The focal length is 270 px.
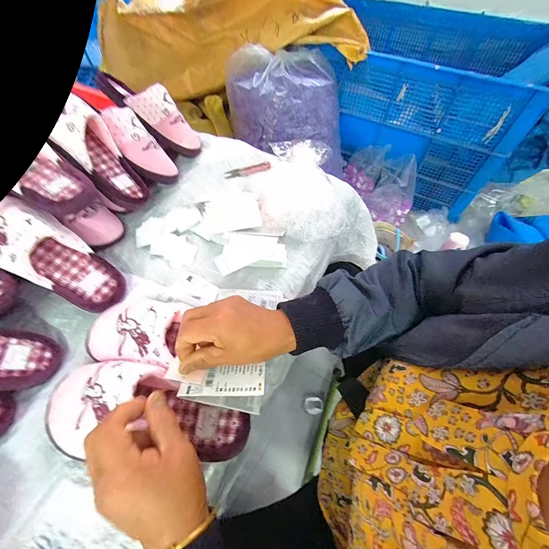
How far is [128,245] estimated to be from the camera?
1.648ft

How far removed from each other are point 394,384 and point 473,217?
1273mm

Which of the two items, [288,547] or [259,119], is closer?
[288,547]

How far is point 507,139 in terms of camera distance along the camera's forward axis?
968 mm

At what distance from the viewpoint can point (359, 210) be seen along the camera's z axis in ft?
2.004

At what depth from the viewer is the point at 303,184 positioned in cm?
51.9

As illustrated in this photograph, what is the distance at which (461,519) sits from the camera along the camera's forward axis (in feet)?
0.510

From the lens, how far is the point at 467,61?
121.0 centimetres

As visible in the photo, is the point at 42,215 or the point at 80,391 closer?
the point at 80,391

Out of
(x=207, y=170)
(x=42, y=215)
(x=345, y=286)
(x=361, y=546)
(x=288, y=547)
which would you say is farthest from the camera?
(x=207, y=170)

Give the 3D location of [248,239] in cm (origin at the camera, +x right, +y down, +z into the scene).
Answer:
(-4.6, -6.2, 47.2)

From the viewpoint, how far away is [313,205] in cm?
49.8

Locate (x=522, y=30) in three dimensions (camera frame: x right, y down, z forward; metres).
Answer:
(0.994, -0.979, 1.082)

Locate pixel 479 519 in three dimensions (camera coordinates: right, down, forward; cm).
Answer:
(11.0, 13.2, 14.5)

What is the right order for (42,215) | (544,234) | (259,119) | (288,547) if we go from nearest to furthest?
(288,547) → (42,215) → (259,119) → (544,234)

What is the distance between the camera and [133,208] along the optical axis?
47.7 cm

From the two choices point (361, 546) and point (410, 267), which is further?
point (410, 267)

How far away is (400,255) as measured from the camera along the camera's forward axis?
0.330m

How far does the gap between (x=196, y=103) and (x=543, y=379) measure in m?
1.357

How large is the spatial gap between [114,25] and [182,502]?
145.7 cm

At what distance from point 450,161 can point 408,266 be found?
39.80 inches

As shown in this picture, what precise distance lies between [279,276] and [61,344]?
1.134 ft

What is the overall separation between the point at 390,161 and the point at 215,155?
2.653 ft
